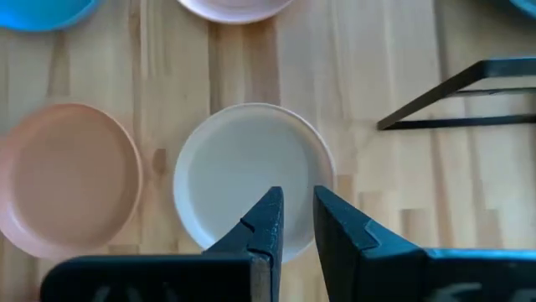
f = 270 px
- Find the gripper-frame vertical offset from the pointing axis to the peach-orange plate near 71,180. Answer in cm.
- 9.7cm down
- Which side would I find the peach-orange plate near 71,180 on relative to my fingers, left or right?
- Left
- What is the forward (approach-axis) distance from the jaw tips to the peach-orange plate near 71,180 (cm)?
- ~20.7cm
